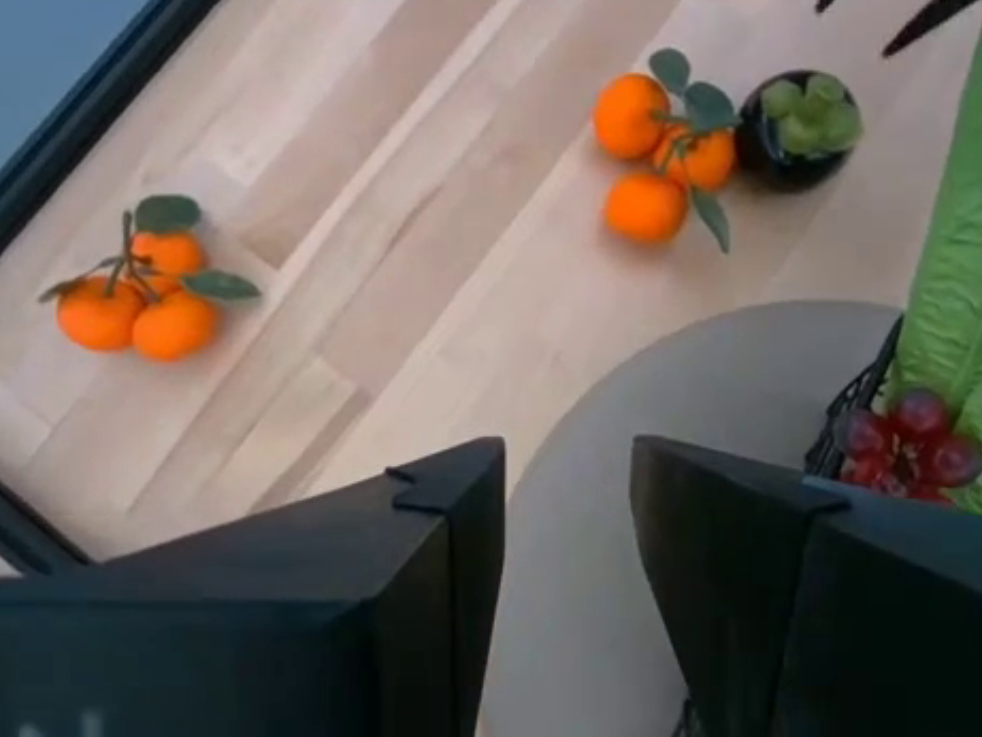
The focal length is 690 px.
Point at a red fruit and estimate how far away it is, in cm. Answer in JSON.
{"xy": [919, 416], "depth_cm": 23.5}
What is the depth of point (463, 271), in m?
0.398
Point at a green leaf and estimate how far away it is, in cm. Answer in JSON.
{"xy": [167, 211], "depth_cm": 38.5}
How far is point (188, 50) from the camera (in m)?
0.431
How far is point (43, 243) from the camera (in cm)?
40.8
